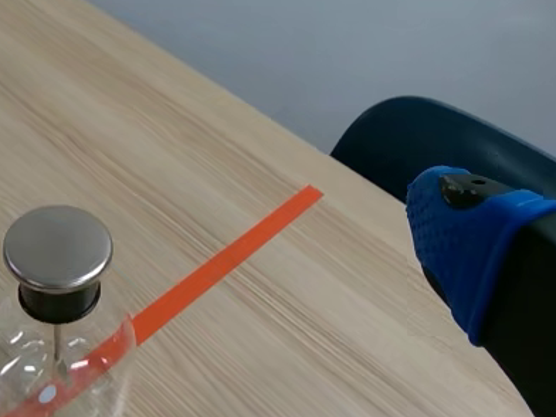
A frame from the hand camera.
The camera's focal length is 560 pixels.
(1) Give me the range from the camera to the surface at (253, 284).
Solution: 46.5 cm
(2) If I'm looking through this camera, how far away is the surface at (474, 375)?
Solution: 46.2 cm
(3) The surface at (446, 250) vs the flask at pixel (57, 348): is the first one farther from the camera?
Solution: Nope
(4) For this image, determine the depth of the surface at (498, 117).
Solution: 147.5 cm
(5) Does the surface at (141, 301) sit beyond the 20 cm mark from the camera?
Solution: Yep
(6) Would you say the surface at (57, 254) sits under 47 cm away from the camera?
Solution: Yep
